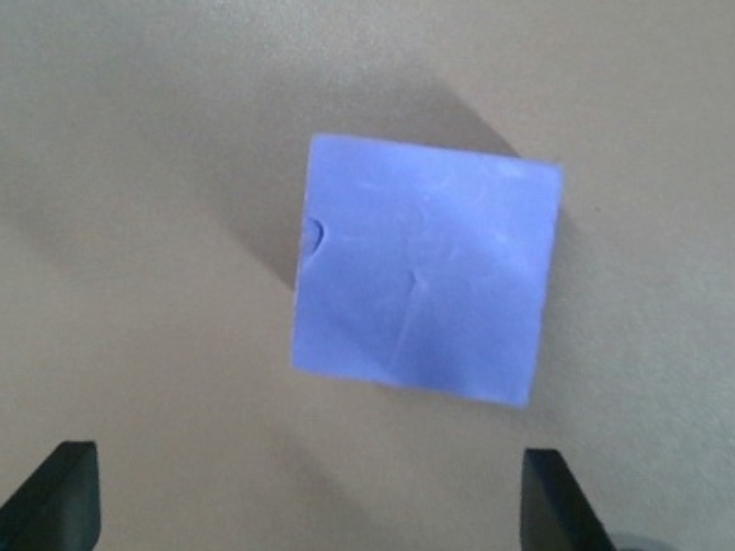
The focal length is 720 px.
measured depth of the purple block: 17.5 centimeters.
width (the purple block): 6.0 centimeters.
